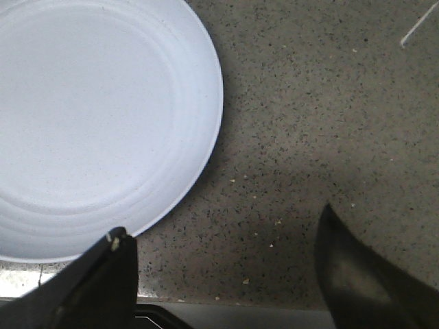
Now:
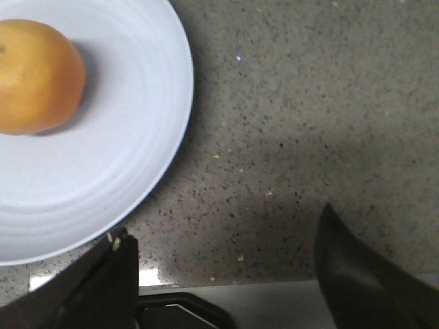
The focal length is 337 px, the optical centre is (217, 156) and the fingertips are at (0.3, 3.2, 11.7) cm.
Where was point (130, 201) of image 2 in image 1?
[152, 215]
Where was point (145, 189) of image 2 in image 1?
[168, 205]
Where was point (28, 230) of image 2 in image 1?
[46, 230]
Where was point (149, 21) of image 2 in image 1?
[183, 44]
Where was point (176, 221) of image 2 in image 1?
[189, 238]
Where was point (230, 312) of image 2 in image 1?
out of view
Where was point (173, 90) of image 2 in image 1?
[200, 112]
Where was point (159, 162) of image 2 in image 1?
[182, 180]
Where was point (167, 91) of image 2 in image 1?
[194, 113]
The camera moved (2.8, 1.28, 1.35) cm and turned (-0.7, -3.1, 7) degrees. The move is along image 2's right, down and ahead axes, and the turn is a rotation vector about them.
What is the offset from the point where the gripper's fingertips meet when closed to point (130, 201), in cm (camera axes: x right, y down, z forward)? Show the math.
Match in image 1: (152, 215)
Lens distortion: small
Corrected for the turn = (152, 215) rotated by (0.7, 3.1, -7) degrees = (178, 217)
Parallax in x = 178 − 130 = 48 px
Pixels from centre = 178 − 217 = -39 px
Depth = (focal length × move right − pixels from centre × move ahead) / parallax = (337 × 2.8 − (-39) × 1.35) / 48 = (943.6 − (-52.65)) / 48 = 996.25 / 48 = 20.8 cm
Right of the camera = (x − centre x) × depth / focal length = (130 − 217) × 20.8 / 337 = -5.4 cm
Down from the camera = (y − centre y) × depth / focal length = (201 − 156) × 20.8 / 337 = 2.8 cm
Offset = (right, down, depth) − fingertips = (-5.4, 2.8, 20.8) − (0.3, 3.2, 11.7) = (-5.7, -0.4, 9.1) cm
Between the fingers? no
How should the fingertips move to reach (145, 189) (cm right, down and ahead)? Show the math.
Match in image 1: (168, 205)
Lens distortion: small
Corrected for the turn = (168, 205) rotated by (0.7, 3.1, -7) degrees = (193, 205)
Parallax in x = 193 − 145 = 48 px
Pixels from centre = 193 − 217 = -24 px
Depth = (focal length × move right − pixels from centre × move ahead) / parallax = (337 × 2.8 − (-24) × 1.35) / 48 = (943.6 − (-32.4)) / 48 = 976 / 48 = 20.3 cm
Right of the camera = (x − centre x) × depth / focal length = (145 − 217) × 20.3 / 337 = -4.3 cm
Down from the camera = (y − centre y) × depth / focal length = (189 − 156) × 20.3 / 337 = 2.0 cm
Offset = (right, down, depth) − fingertips = (-4.3, 2.0, 20.3) − (0.3, 3.2, 11.7) = (-4.6, -1.2, 8.6) cm
Between the fingers? no
